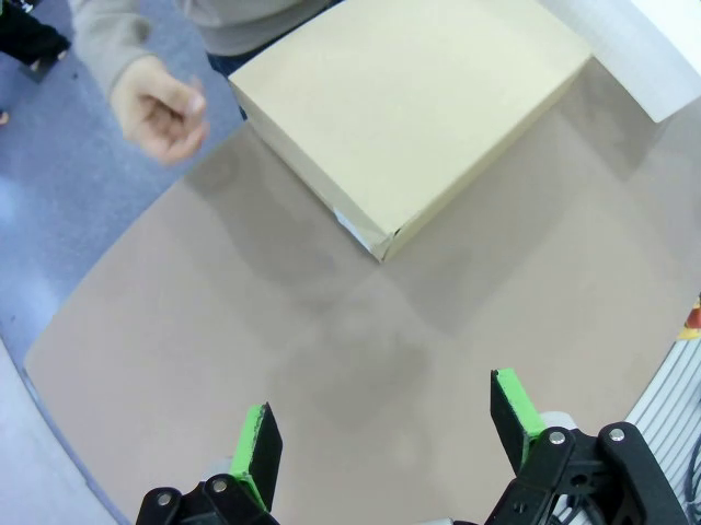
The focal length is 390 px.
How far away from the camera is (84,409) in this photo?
1.288ft

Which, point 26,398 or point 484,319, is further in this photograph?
point 26,398

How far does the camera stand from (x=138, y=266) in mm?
417

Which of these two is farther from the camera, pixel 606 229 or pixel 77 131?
pixel 77 131

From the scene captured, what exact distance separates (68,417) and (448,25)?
0.64 m

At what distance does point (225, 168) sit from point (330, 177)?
0.601 feet

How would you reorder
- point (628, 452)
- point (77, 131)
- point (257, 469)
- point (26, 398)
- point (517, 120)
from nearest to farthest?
point (628, 452), point (257, 469), point (517, 120), point (26, 398), point (77, 131)

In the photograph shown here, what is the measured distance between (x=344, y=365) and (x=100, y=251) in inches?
51.00

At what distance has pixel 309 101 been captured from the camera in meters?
0.32

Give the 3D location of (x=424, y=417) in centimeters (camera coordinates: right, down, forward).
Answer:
(7.1, 14.4, 40.7)

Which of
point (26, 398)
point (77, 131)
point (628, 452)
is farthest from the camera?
point (77, 131)

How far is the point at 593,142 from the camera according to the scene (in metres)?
0.46

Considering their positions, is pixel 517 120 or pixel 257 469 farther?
pixel 517 120

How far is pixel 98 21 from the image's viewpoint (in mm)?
291

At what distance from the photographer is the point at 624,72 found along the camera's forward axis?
17.41 inches

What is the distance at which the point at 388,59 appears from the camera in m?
0.33

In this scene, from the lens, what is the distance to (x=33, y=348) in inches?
15.66

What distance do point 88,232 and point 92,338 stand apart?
45.57 inches

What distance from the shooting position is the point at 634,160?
45.8 cm

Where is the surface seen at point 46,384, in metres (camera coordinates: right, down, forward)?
(-0.409, 0.132, 0.393)

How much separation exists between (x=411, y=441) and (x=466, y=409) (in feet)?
0.23

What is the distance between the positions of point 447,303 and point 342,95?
24.0 centimetres

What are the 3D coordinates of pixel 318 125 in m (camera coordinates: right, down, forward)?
(-0.034, -0.136, 0.319)
